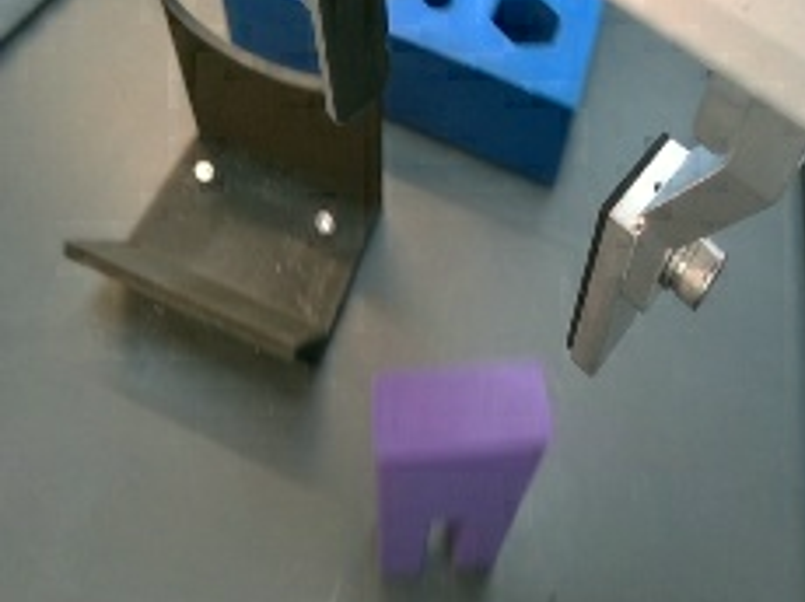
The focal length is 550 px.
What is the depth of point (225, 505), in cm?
24.3
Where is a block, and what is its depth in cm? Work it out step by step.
Pixel: (460, 449)
Edges: (378, 472), (535, 463)
Apparent size = sqrt((535 - 378)^2 + (472 - 463)^2) = 157 px
Real size ≈ 4.9 cm
Distance from the camera = focal length * real size / apparent size = 550 * 4.9 / 157 = 17.2 cm
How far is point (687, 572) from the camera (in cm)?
24.6
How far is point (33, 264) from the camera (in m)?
0.29
